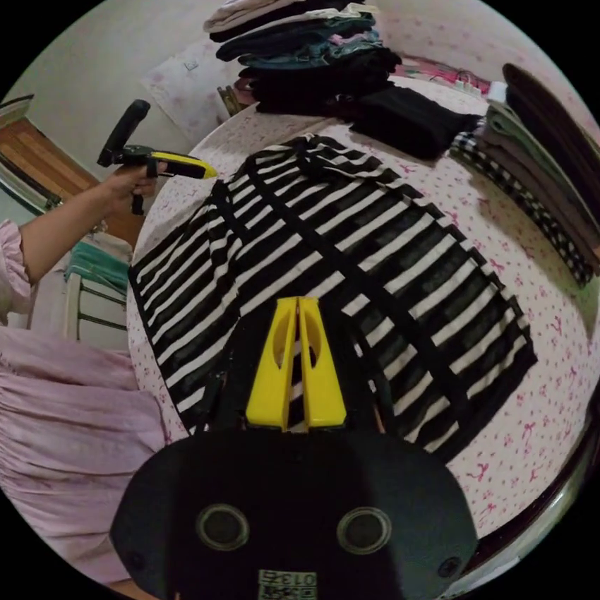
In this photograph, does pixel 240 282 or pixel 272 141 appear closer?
pixel 240 282

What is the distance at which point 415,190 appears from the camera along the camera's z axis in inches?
8.14

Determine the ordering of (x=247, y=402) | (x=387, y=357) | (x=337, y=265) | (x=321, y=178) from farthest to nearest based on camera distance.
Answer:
(x=321, y=178), (x=337, y=265), (x=387, y=357), (x=247, y=402)

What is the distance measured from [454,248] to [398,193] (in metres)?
0.10

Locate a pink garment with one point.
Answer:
(44, 394)

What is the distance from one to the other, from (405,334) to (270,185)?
0.28 metres

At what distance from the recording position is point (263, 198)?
271 millimetres

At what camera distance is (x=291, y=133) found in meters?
0.33

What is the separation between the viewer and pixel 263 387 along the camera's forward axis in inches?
2.67

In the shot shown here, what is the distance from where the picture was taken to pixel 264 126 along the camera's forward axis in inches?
14.86

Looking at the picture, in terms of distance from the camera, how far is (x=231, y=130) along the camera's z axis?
1.395 feet

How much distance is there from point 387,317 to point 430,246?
10.0 centimetres

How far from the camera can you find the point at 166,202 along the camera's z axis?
14.94 inches

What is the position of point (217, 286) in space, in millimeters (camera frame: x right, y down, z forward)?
(-105, -18, 239)

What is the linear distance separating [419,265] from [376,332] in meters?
0.09

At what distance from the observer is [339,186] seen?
0.806 feet

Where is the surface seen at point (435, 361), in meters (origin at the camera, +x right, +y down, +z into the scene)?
(0.125, 0.056, 0.153)

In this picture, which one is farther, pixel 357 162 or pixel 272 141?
pixel 272 141

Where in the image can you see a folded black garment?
(411, 118)
